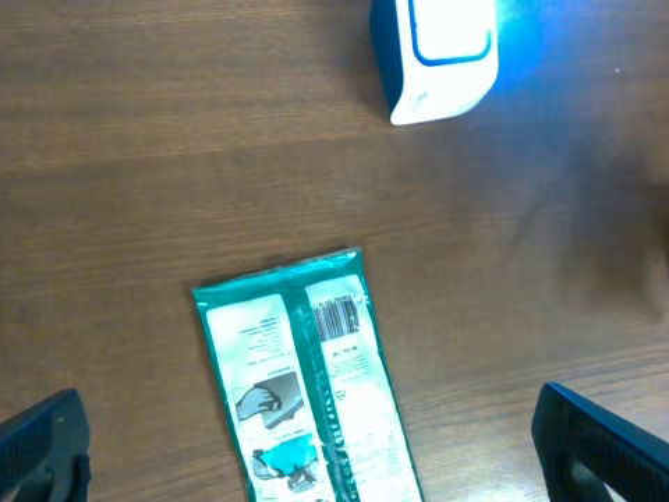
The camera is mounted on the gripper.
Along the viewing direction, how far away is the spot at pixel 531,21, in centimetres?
48.8
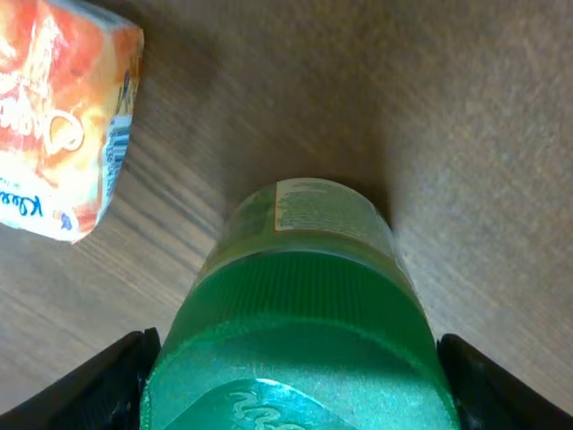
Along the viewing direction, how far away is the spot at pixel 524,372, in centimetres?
17.3
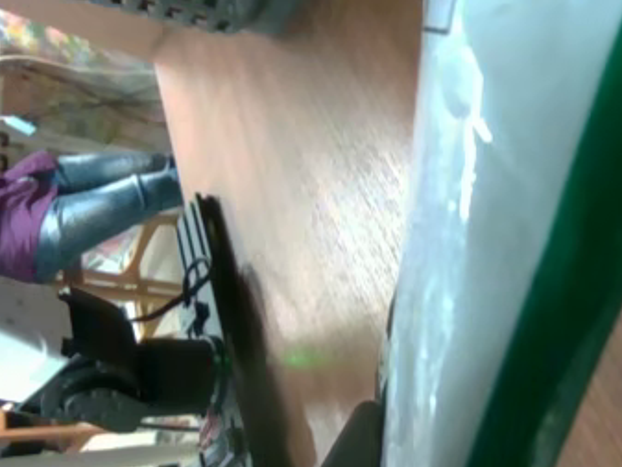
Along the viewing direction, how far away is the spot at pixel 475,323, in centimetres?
5.7
